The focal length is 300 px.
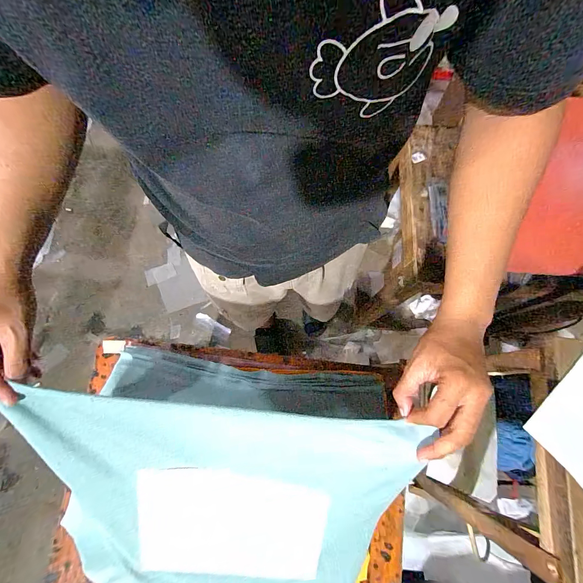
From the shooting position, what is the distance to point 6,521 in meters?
1.189

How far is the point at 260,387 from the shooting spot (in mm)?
557

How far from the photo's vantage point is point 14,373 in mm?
327

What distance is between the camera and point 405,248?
694 millimetres

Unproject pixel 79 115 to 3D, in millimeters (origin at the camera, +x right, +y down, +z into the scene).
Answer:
(-247, -203, 376)

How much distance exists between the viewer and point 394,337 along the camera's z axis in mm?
1234

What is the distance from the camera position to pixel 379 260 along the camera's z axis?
1254 mm

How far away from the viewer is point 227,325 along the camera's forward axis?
55.06 inches

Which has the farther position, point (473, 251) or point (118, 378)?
point (118, 378)

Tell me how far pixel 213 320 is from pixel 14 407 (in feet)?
3.432

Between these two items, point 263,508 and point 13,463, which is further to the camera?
point 13,463

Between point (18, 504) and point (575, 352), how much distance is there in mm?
1838

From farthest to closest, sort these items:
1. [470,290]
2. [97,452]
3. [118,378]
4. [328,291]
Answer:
[328,291], [118,378], [97,452], [470,290]

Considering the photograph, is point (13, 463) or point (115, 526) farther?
point (13, 463)

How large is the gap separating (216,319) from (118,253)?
1.908ft

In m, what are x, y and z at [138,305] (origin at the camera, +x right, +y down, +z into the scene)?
(-0.706, 0.073, 1.432)

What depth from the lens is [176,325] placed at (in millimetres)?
1386

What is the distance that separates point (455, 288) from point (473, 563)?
1.284 meters

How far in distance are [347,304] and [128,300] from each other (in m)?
1.011

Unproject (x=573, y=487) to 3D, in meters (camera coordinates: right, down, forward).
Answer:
(0.311, 0.216, 0.310)

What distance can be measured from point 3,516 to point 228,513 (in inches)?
55.13

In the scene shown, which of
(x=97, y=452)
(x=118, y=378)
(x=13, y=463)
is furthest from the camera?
(x=13, y=463)

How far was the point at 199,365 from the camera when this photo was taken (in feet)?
1.814
